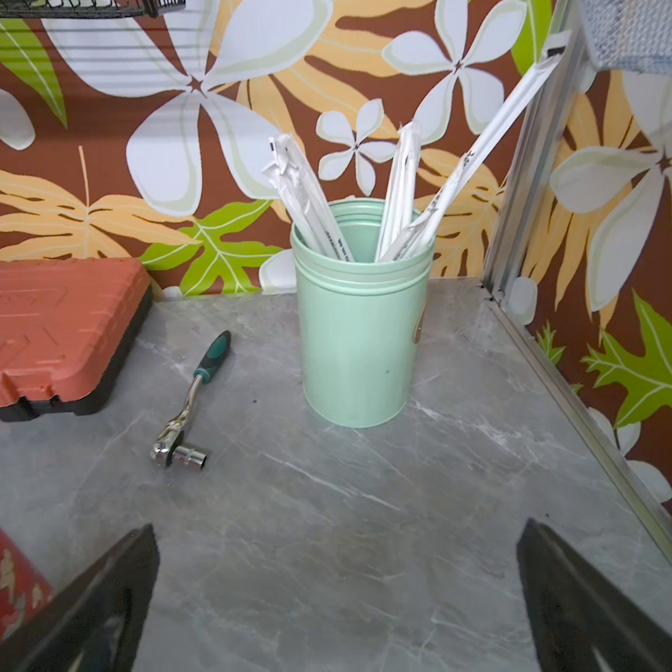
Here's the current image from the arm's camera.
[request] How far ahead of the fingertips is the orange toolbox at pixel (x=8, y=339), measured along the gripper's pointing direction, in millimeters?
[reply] About 236 millimeters, forward only.
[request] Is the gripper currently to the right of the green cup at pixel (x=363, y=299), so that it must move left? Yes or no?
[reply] No.
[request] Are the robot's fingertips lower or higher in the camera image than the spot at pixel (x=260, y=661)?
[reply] The robot's fingertips are higher in the camera image.
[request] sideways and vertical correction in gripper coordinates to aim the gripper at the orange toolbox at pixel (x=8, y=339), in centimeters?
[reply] It's 29.1 centimeters left and 6.6 centimeters down.
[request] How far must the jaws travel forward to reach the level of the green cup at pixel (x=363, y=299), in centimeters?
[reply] 17.7 centimeters from the fingertips.
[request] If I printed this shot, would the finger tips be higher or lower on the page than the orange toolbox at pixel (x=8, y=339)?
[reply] The finger tips are lower in the shot.
